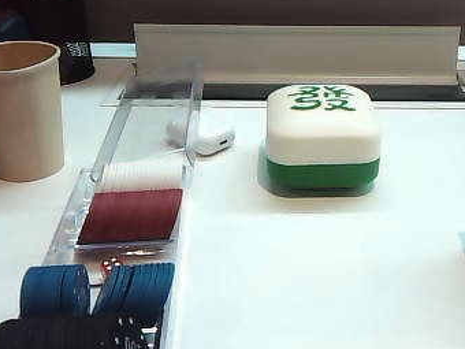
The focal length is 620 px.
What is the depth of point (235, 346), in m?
0.332
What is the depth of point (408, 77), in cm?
71.6
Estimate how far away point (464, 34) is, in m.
0.745
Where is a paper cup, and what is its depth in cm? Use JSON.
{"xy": [10, 78], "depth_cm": 44.0}
